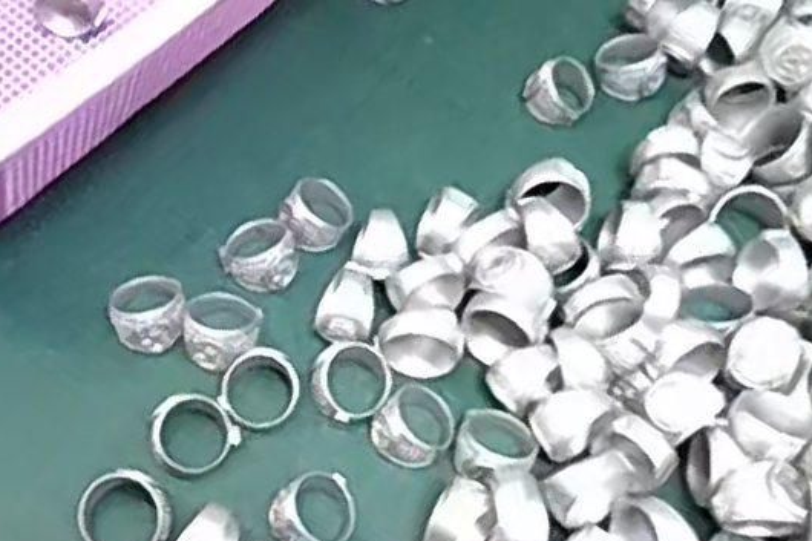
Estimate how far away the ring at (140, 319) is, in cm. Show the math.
Endpoints: (145, 275), (145, 354)
Physical size ≈ 2.7 cm
Size in pixels = 354 − 275 = 79 px
Focal length ≈ 1060 px
Depth = focal length × physical size ÷ size in pixels = 1060 × 2.7 ÷ 79 = 36.2 cm
